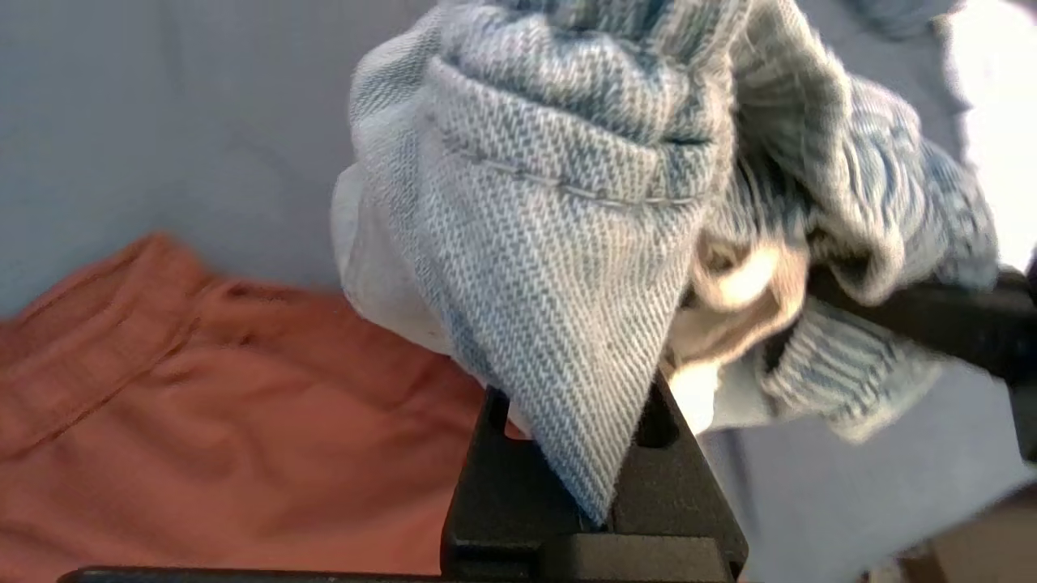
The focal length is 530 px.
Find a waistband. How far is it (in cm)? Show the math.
Location: (91, 334)
Opposite edges: (51, 288), (120, 388)
Size in the image = √((120 − 51)² + (388 − 288)²) = 121 px
True size ≈ 6.3 cm
Distance from the camera = focal length × true size / size in the image = 530 × 6.3 / 121 = 27.6 cm
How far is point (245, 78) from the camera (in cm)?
38.1
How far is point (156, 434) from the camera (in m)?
0.274
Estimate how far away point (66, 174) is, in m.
0.312
